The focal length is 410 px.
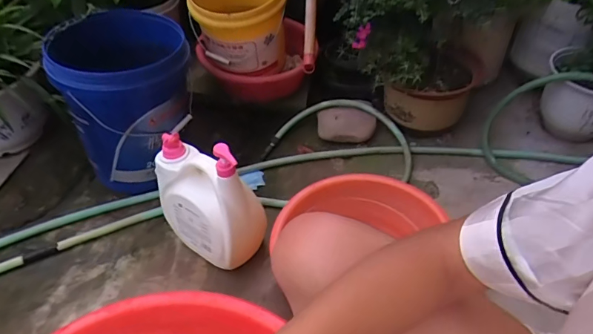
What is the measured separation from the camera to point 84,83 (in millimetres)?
868

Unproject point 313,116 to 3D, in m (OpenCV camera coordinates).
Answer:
(0.049, -0.150, 1.225)

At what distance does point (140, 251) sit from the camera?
97.7cm

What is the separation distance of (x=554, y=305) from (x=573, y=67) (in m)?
0.975

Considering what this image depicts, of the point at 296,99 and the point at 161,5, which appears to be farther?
the point at 161,5

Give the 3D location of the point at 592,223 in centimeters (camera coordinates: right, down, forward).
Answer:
(17.5, 3.4, 24.5)

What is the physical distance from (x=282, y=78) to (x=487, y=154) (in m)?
0.592

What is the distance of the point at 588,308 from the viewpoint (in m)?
0.262

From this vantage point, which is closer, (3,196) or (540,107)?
(3,196)

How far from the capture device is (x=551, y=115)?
108.4cm

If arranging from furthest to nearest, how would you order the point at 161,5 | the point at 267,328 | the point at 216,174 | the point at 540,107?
the point at 161,5 → the point at 540,107 → the point at 216,174 → the point at 267,328

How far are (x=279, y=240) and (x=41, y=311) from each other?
0.731 meters

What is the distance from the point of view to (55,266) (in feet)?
3.077

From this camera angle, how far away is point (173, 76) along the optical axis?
989mm

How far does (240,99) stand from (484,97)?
2.383 feet

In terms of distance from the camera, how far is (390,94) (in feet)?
3.504

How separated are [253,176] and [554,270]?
914mm

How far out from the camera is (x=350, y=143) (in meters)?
1.163

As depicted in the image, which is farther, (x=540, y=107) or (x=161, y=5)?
(x=161, y=5)

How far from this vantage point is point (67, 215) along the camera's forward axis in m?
1.014

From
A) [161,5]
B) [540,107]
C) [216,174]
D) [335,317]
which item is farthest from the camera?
[161,5]

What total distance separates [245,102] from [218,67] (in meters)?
0.139

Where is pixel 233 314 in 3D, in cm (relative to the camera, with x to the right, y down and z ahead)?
(-9.9, 23.3, 65.6)
